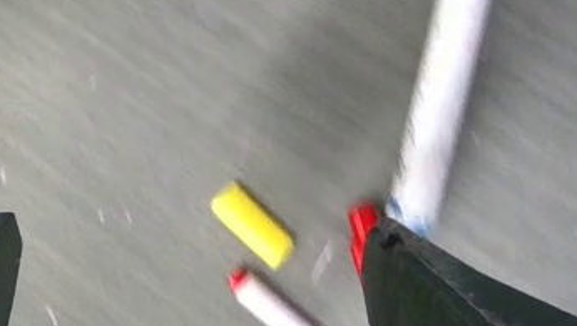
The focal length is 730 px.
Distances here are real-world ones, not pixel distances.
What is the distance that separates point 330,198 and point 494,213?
0.053 metres

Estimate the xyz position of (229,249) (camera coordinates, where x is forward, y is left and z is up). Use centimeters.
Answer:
(26.4, 2.2, -3.2)

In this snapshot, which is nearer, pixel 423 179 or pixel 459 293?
pixel 459 293

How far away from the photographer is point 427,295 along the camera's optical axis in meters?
0.111

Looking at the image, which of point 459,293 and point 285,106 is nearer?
point 459,293

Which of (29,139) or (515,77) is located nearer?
(515,77)

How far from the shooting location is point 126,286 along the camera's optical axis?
0.276 meters

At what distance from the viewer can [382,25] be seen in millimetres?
238

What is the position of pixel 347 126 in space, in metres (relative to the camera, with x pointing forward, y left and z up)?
(0.246, -0.019, 0.012)

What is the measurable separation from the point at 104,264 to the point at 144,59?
0.269 feet

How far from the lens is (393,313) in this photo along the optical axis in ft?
0.423

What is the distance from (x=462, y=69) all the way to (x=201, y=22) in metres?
0.088

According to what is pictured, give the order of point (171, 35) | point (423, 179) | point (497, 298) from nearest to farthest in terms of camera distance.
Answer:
point (497, 298)
point (423, 179)
point (171, 35)

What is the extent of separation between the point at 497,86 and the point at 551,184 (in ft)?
0.116

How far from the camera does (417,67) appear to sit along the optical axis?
0.238 meters

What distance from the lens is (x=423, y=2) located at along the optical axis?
234 mm

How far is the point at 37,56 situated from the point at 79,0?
2.8cm

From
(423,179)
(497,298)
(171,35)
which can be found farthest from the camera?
(171,35)

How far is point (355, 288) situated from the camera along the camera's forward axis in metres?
0.258

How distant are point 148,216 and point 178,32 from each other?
0.070 meters

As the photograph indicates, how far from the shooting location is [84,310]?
28.2 cm

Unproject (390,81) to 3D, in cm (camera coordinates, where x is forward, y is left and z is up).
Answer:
(24.1, -3.2, 2.7)

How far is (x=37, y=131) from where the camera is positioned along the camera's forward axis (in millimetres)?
270
